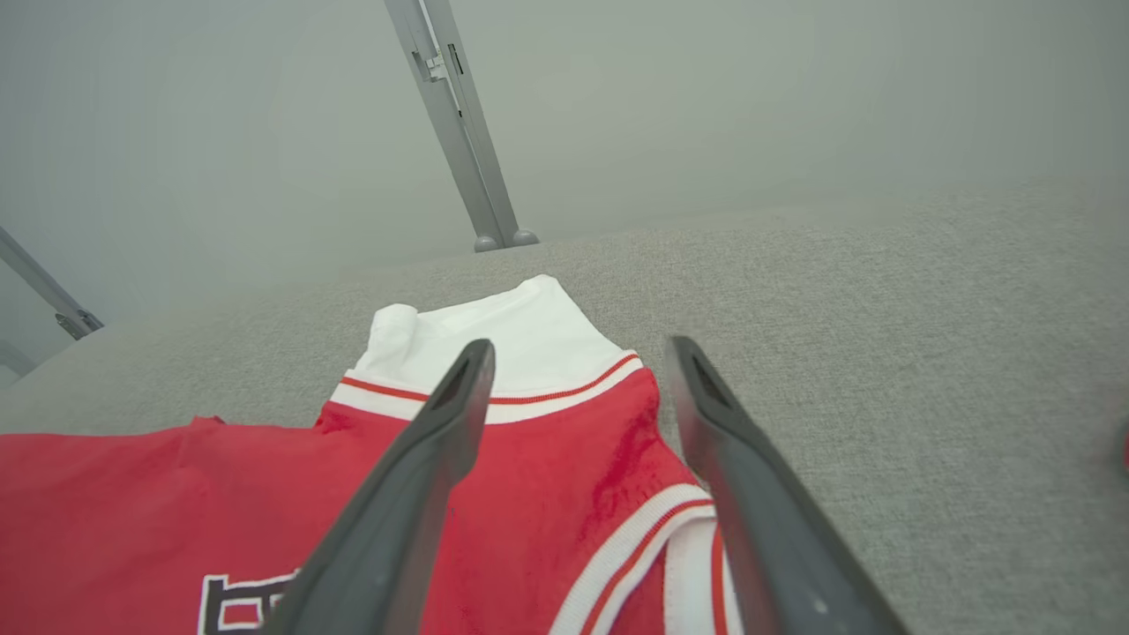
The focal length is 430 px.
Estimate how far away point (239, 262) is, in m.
0.79
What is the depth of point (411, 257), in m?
0.74
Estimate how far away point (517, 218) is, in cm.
67.6
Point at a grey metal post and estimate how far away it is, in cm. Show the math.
Position in the image: (458, 131)
Opposite edges: (434, 131), (483, 113)
Apparent span = sqrt((483 - 434)^2 + (131 - 113)^2) = 52 px
Physical span: about 7.5 cm
Depth = focal length * physical span / apparent span = 430 * 7.5 / 52 = 62.0 cm
